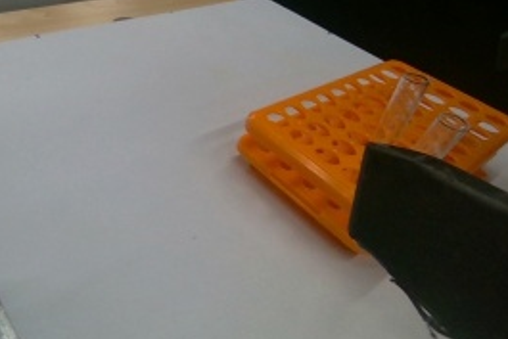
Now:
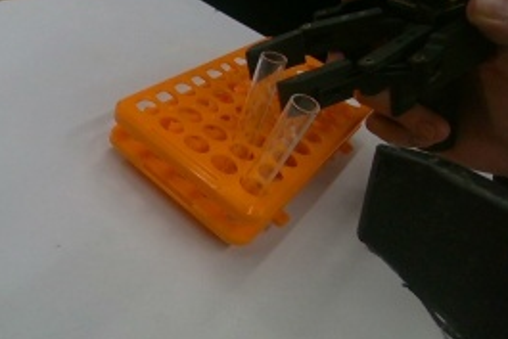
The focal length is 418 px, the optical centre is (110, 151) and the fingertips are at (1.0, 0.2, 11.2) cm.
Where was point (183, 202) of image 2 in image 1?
[310, 210]
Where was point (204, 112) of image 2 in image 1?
[331, 127]
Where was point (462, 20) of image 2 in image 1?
out of view
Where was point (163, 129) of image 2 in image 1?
[294, 140]
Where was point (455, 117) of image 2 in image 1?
out of view
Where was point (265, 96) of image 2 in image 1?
[403, 115]
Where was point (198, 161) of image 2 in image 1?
[329, 171]
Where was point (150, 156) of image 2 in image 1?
[277, 165]
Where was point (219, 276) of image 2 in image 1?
[344, 283]
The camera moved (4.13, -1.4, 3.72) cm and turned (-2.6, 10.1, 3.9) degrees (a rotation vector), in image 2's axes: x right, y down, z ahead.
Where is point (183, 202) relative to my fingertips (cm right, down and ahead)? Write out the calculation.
Same point in image 1: (310, 210)
Lens distortion: small
Corrected for the turn = (310, 210) rotated by (2.6, -10.1, -3.9) degrees = (228, 177)
Parallax in x = 228 - 183 = 45 px
Pixels from centre = 228 - 110 = 118 px
Depth = (focal length * move right - pixels from centre * move ahead) / parallax = (418 * 4.13 - 118 * 3.72) / 45 = (1726.34 - 438.96) / 45 = 1287.38 / 45 = 28.6 cm
Right of the camera = (x - centre x) * depth / focal length = (183 - 110) * 28.6 / 418 = 5.0 cm
Down from the camera = (y - centre y) * depth / focal length = (202 - 151) * 28.6 / 418 = 3.5 cm
From the fingertips = (right, down, depth) - fingertips = (5.0, 3.5, 28.6) - (1.0, 0.2, 11.2) = (4.0, 3.3, 17.4) cm
Would the fingertips close on that exact spot? no
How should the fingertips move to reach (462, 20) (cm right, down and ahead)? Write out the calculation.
Same point in image 1: out of view, so can't triangulate
Depth: about 22.6 cm
Right of the camera: about 19.3 cm
Down from the camera: about -7.2 cm
From the fingertips = (right, down, depth) - fingertips = (19.3, -7.2, 22.6) - (1.0, 0.2, 11.2) = (18.3, -7.4, 11.4) cm
Would the fingertips close on that exact spot? no
